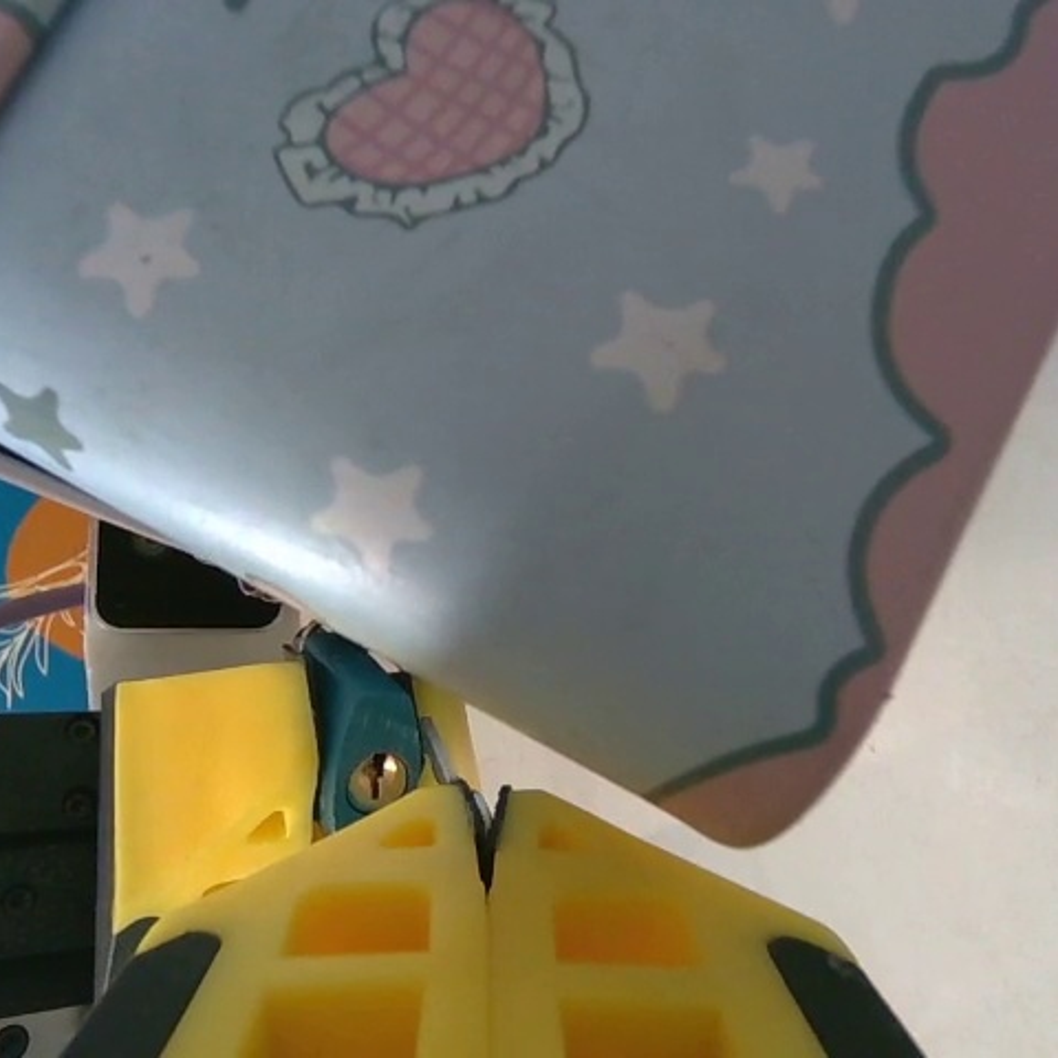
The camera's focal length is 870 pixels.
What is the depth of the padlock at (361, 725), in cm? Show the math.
Real size ≈ 1.3 cm
Edges: (316, 730), (422, 720)
Size in the image = sqrt((422 - 316)^2 + (730 - 720)^2) = 106 px
Distance = focal length * real size / size in the image = 870 * 1.3 / 106 = 10.7 cm
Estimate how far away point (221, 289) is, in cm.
6.0
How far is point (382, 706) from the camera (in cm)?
10.9
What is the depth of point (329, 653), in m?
0.114
